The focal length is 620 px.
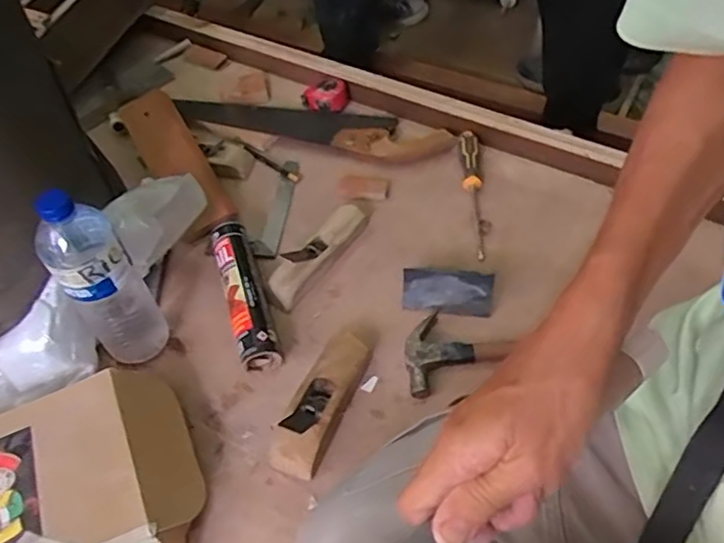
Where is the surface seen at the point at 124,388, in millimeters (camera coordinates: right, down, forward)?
(-267, 132, 699)

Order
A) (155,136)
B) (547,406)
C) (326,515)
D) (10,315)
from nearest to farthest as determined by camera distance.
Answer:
(547,406)
(326,515)
(10,315)
(155,136)

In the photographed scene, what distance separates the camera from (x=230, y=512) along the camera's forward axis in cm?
67.0

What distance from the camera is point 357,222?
0.891 metres

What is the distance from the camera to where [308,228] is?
35.41 inches

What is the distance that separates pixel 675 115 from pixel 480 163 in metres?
0.636

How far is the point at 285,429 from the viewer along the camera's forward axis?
67.0 centimetres

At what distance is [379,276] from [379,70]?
910 mm

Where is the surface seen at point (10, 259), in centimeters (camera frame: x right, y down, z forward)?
(-36.2, -1.2, 64.1)

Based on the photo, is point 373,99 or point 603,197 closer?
point 603,197

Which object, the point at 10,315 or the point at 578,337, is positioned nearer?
the point at 578,337

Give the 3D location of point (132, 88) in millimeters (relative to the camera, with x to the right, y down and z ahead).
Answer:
(-425, -340, 1156)

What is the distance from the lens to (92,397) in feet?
2.226

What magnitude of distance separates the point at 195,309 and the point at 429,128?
0.476 meters

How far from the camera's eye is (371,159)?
0.993 meters

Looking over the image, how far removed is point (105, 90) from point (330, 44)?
57.6 cm

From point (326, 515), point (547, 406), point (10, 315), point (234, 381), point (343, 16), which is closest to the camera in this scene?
point (547, 406)

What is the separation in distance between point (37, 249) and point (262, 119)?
0.514 metres

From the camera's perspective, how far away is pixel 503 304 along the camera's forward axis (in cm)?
81.2

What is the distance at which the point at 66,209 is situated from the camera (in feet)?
1.943

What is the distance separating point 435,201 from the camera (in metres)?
0.946

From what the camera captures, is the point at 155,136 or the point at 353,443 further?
the point at 155,136

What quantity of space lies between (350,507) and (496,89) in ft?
4.353
